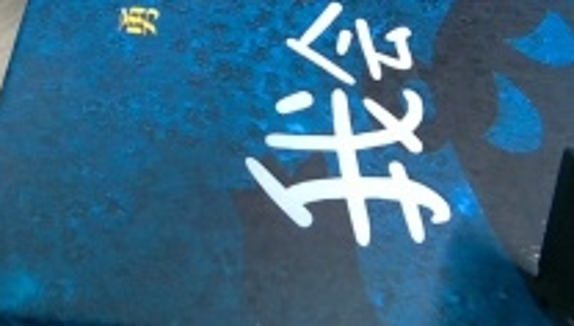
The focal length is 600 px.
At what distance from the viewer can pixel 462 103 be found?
10.7cm

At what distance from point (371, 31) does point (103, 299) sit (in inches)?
2.60

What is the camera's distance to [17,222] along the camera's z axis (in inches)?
3.14

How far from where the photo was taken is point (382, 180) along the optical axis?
96mm

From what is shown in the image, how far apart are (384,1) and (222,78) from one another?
1.51 inches

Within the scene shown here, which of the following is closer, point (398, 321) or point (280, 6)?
point (398, 321)

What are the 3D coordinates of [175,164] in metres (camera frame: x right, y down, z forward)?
(-0.017, 0.000, 0.089)

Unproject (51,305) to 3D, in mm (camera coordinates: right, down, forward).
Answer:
(-31, 19, 76)

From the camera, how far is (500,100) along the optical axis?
10.9 cm

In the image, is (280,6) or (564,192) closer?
(564,192)

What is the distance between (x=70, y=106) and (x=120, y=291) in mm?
30

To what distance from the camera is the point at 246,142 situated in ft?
0.307

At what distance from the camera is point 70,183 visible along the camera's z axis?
84 mm

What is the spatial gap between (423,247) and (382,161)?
0.014 meters

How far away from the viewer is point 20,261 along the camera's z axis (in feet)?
0.255

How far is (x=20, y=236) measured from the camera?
0.079 meters

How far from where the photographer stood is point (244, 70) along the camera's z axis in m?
0.100

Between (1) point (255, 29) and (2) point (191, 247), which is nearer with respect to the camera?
(2) point (191, 247)

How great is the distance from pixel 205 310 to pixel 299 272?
14 millimetres

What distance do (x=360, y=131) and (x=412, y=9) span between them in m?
0.032

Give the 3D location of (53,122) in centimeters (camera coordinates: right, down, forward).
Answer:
(-3.6, -0.6, 8.8)
